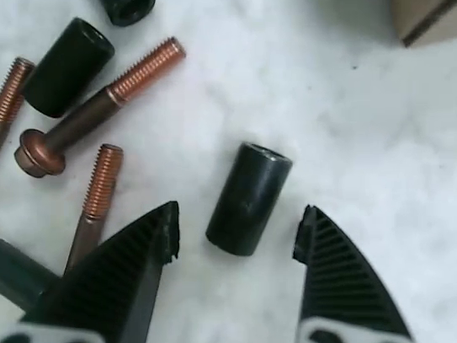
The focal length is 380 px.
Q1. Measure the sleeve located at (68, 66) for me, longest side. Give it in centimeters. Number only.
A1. 3.5

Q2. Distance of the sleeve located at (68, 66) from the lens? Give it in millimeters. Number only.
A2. 130

